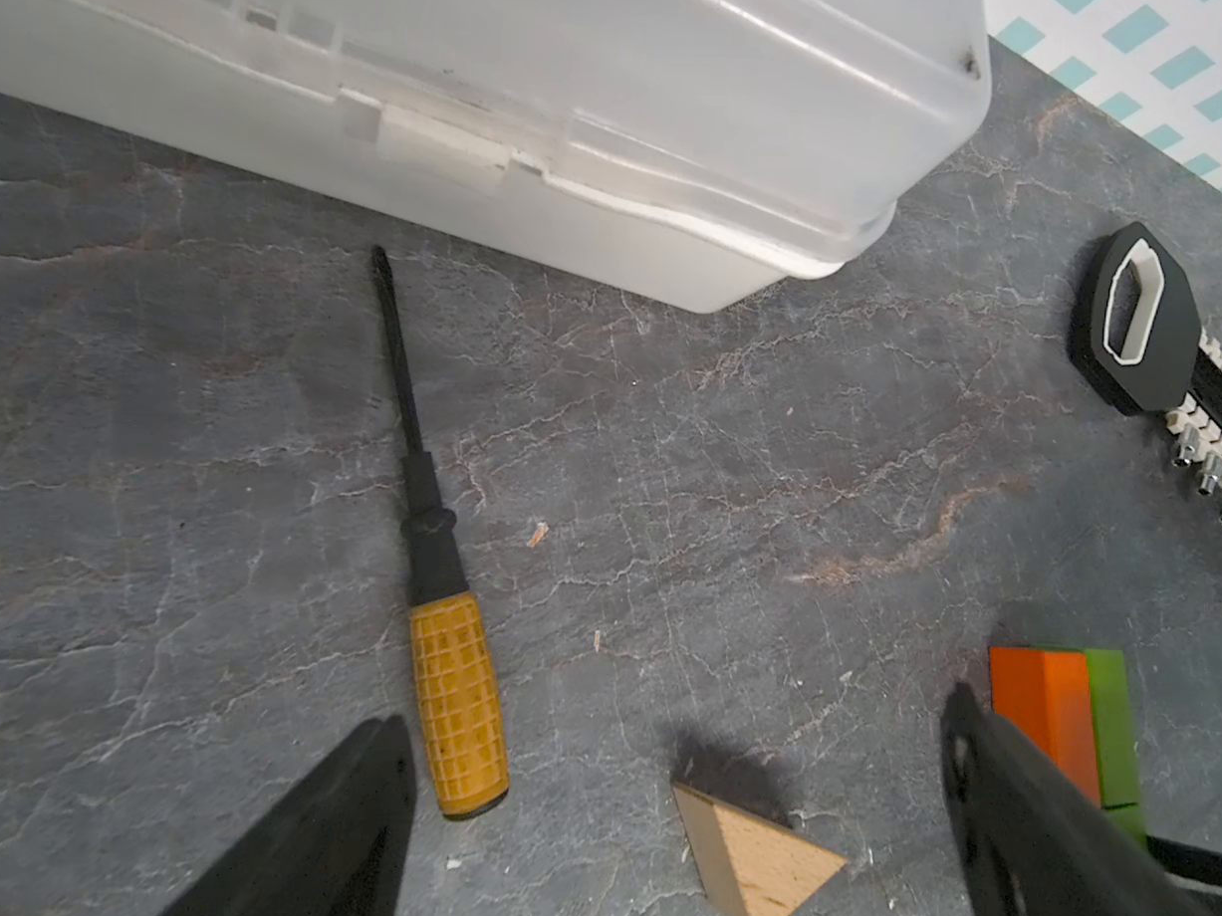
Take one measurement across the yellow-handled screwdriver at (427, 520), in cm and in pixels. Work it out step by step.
Actual size ≈ 16.1 cm
Edge pixels: (381, 249), (478, 813)
Size in pixels = √((478 − 381)² + (813 − 249)²) = 572 px
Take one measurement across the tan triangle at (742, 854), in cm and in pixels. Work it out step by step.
Actual size ≈ 3.3 cm
Edge pixels: (715, 906), (762, 818)
Size in pixels = √((762 − 715)² + (906 − 818)²) = 100 px
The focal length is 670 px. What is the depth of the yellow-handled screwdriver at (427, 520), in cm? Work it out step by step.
Distance = focal length × actual size ÷ size in pixels = 670 × 16.1 ÷ 572 = 18.9 cm
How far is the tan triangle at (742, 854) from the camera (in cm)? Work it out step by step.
Distance = focal length × actual size ÷ size in pixels = 670 × 3.3 ÷ 100 = 22.1 cm
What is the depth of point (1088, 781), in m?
0.29
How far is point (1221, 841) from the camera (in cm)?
37.2
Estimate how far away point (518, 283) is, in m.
0.24
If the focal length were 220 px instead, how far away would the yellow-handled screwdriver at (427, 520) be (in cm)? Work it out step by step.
Distance = focal length × actual size ÷ size in pixels = 220 × 16.1 ÷ 572 = 6.2 cm
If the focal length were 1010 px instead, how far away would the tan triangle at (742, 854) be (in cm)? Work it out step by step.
Distance = focal length × actual size ÷ size in pixels = 1010 × 3.3 ÷ 100 = 33.3 cm
